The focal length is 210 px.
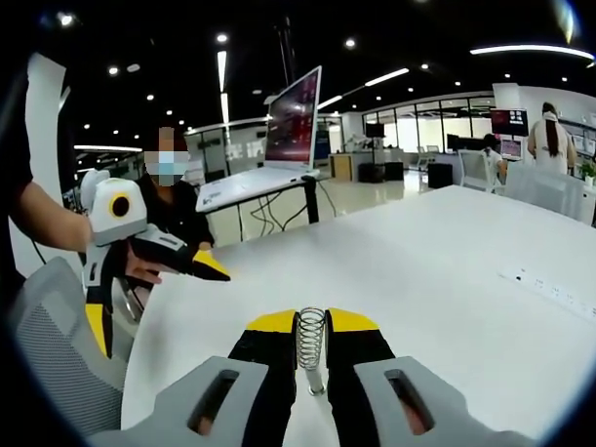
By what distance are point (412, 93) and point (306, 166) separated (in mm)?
5944

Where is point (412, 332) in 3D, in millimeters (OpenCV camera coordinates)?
(132, 129, 192)

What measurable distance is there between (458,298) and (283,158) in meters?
0.512

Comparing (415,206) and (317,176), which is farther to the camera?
(415,206)

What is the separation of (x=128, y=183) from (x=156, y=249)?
3.47 inches

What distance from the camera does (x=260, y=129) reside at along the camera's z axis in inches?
197.01

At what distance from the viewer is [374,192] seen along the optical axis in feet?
12.792

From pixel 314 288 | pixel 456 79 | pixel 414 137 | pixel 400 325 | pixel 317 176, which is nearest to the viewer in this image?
pixel 400 325

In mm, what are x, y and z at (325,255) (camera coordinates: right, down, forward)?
(55, 64, 411)

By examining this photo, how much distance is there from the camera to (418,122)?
4.427m

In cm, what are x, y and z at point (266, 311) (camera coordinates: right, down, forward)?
(-4.5, 12.6, 27.5)

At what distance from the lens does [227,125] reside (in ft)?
15.979

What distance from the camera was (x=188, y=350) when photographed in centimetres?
20.3

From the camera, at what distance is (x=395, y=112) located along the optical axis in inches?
183.35

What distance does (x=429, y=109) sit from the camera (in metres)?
4.091

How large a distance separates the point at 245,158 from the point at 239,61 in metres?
2.742

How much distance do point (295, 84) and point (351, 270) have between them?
477mm

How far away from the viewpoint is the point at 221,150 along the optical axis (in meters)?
5.021

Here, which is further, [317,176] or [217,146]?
[217,146]

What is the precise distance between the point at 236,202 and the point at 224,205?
0.076ft

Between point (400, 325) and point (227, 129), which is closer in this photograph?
point (400, 325)

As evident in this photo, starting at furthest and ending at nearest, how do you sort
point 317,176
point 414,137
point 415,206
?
point 414,137, point 415,206, point 317,176

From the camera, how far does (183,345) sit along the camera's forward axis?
0.212 meters
